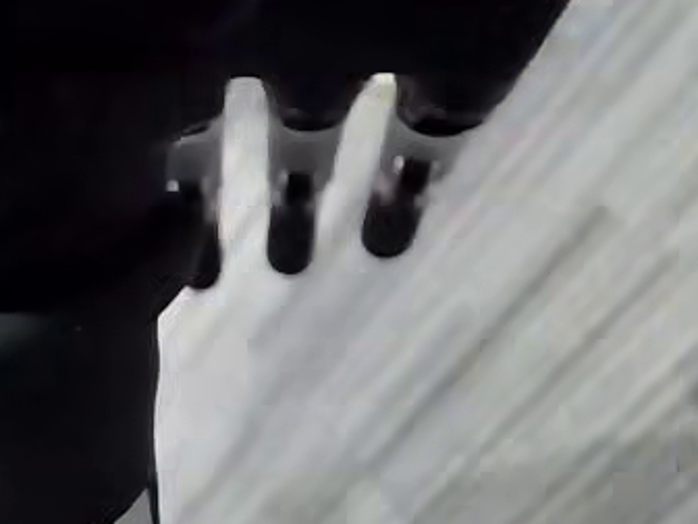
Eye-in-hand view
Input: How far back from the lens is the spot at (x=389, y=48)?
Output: Maybe 86 millimetres.
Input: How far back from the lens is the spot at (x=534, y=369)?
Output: Maybe 607 millimetres.
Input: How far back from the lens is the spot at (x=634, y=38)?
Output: Maybe 582 millimetres.
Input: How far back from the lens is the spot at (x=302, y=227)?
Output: Maybe 173 millimetres.
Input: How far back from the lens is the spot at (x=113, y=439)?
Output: Maybe 62 millimetres.
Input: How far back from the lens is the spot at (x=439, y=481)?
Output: Maybe 636 millimetres.
